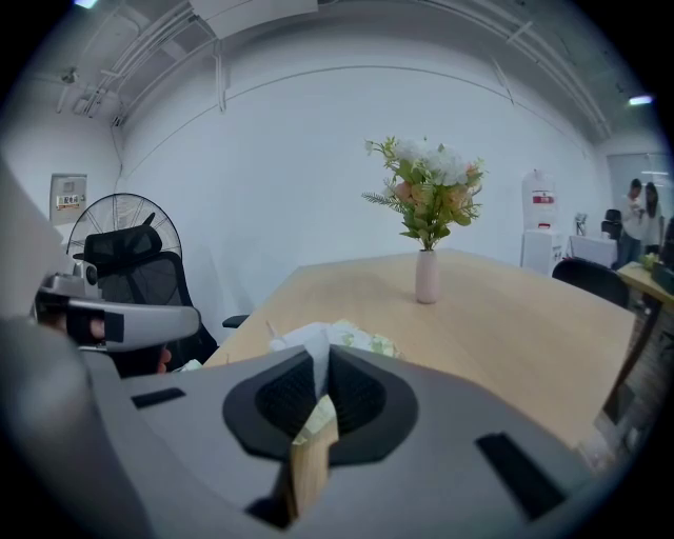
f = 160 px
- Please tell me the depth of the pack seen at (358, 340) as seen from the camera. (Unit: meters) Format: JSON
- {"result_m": 0.18}
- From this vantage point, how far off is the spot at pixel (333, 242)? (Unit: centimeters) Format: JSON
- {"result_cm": 95}
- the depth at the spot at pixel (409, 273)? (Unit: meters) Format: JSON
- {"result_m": 0.57}
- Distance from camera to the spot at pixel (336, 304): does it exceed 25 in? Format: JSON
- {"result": false}
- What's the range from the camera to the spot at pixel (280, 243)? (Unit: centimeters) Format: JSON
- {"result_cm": 97}
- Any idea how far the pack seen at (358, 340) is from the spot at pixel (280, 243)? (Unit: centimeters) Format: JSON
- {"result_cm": 90}
